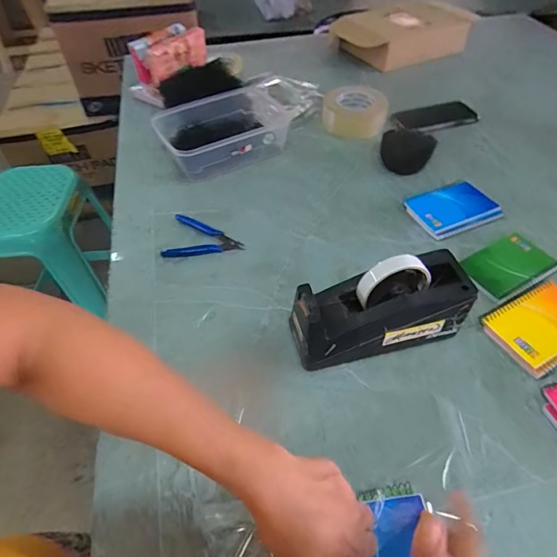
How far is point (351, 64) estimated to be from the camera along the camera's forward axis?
115.5 centimetres

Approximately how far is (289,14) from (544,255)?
1645 mm

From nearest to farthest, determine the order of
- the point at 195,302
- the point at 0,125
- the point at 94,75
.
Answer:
1. the point at 195,302
2. the point at 94,75
3. the point at 0,125

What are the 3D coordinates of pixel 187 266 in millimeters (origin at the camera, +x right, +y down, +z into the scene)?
(-138, -18, 613)

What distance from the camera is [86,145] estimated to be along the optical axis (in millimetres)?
1673

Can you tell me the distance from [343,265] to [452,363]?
0.677ft

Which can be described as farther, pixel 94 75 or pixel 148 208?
pixel 94 75

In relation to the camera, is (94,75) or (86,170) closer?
(94,75)

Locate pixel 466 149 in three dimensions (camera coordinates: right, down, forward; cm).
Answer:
(37.2, -25.5, 80.2)

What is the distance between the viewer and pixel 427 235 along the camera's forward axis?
0.64 meters

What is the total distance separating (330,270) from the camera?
603 mm

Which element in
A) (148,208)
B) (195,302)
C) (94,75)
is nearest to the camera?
(195,302)

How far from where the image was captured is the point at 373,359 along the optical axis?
19.62 inches

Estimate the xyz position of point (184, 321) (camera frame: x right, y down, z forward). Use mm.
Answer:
(-126, 57, 542)

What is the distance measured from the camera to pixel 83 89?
160.6cm

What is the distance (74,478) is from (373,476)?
1.15 meters

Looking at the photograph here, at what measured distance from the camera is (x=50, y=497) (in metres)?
1.19

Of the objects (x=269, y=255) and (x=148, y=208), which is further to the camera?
(x=148, y=208)

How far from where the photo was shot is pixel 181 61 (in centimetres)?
95.7

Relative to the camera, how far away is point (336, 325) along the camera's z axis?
1.488 feet

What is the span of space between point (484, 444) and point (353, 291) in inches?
8.31

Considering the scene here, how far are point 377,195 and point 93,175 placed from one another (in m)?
1.51

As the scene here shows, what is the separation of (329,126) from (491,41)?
0.71 metres
